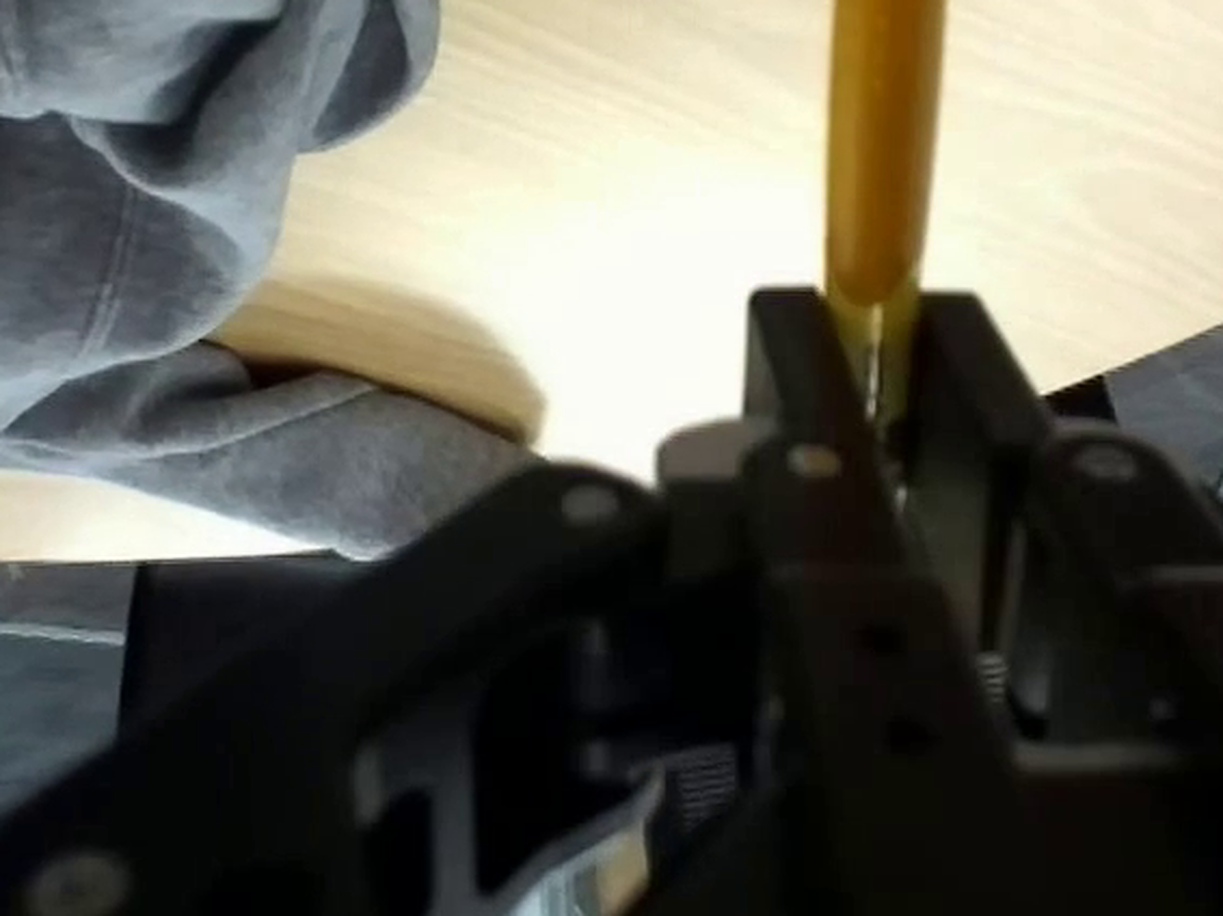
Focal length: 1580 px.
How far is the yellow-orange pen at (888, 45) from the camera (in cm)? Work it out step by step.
Actual span ≈ 1.1 cm
Edge pixels: (831, 42), (943, 48)
Span in pixels = sqrt((943 - 831)^2 + (48 - 42)^2) = 112 px
Depth = focal length * actual span / span in pixels = 1580 * 1.1 / 112 = 15.5 cm
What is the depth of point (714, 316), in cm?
61.2
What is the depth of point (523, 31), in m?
0.436
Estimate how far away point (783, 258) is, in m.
0.576
